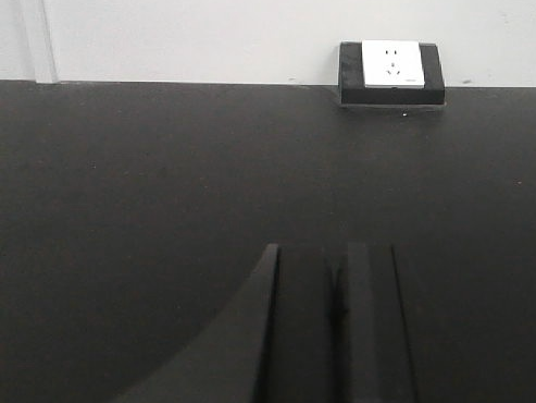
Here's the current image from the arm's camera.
The distance from the camera to the outlet box at pixel (393, 64) is 76.4 centimeters.
The outlet box at pixel (393, 64) measures 8.3 centimeters across.
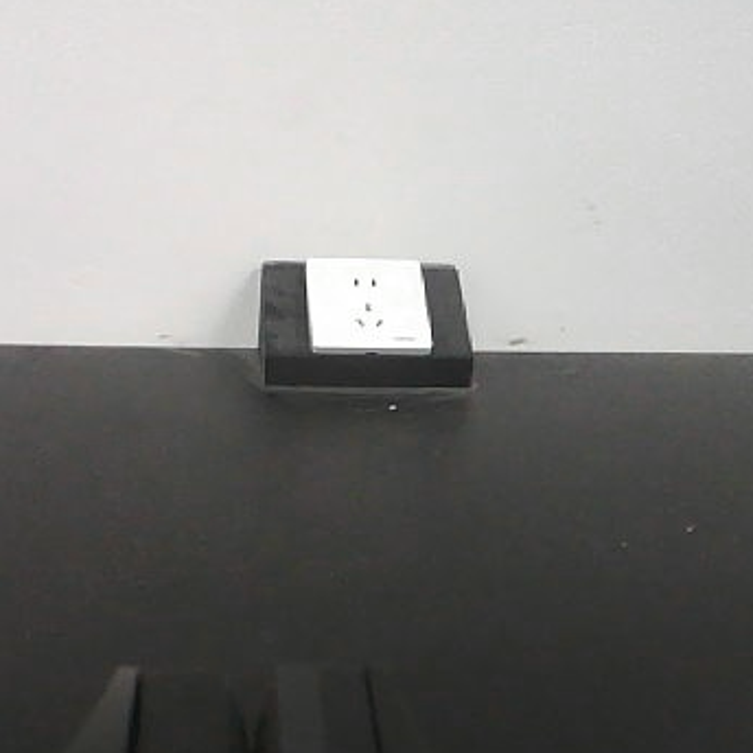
The distance from the camera to the outlet box at pixel (368, 307) is 76.2 centimeters.
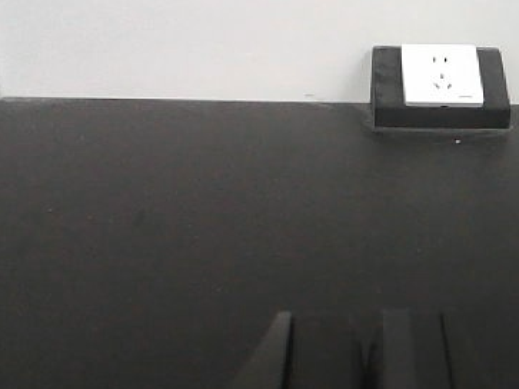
The distance from the camera to the outlet box at pixel (442, 76) is 76.2 centimeters.
